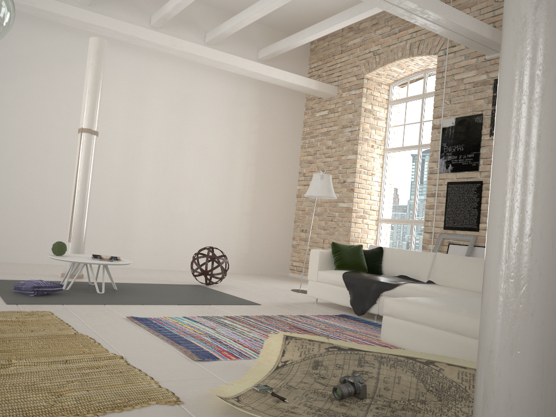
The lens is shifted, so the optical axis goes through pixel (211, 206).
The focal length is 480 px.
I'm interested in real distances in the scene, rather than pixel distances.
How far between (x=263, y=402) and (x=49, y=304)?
257 centimetres

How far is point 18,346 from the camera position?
9.49ft

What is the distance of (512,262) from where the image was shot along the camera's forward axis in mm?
1412

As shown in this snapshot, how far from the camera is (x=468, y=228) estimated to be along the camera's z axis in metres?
6.52

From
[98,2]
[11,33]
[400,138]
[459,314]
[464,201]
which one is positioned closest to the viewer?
[459,314]

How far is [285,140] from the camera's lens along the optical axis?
962 centimetres

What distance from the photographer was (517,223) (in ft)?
4.64

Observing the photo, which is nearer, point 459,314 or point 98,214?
point 459,314

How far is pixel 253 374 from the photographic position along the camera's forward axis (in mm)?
2804

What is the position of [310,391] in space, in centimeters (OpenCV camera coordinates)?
(53, 100, 259)

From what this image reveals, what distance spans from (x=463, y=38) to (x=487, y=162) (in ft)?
5.39

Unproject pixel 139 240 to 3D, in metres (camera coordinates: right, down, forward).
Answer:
(-1.20, 0.59, 8.15)

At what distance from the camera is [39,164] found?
289 inches

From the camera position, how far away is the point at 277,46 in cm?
872

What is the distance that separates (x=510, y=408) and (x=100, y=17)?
681cm

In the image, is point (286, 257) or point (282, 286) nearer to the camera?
point (282, 286)

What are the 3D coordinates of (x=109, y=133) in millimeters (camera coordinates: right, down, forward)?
(-1656, -1173, 7868)

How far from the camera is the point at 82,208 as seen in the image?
6.15 metres

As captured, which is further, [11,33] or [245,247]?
[245,247]

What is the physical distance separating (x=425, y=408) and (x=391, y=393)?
7.5 inches

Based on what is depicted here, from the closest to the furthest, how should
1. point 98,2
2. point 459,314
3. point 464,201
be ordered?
point 459,314 < point 464,201 < point 98,2

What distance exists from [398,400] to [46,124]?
6.38 m

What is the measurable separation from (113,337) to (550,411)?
2597 mm
